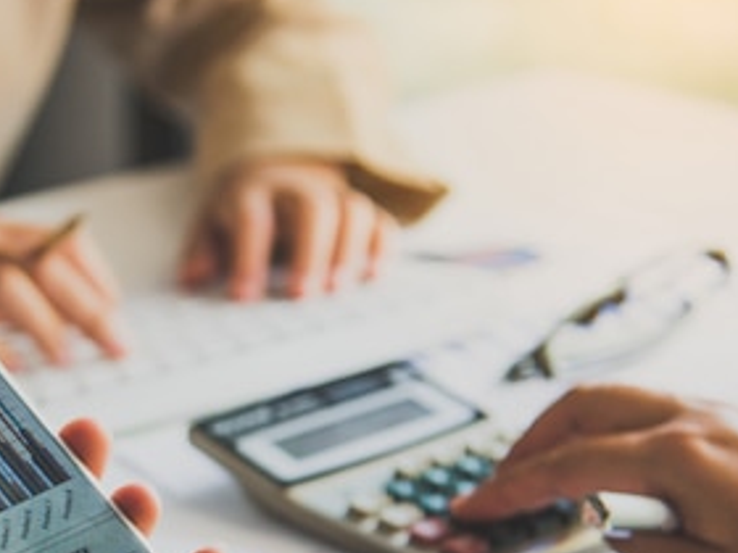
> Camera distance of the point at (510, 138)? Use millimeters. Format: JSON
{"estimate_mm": 1181}
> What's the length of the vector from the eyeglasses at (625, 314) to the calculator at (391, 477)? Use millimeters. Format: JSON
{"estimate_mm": 160}
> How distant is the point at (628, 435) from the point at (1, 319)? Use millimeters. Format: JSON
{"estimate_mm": 267}
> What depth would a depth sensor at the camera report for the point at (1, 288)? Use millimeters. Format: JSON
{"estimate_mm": 976}
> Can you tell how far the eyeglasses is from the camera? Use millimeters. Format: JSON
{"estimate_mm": 963}
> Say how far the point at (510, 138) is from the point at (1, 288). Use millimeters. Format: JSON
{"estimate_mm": 311}
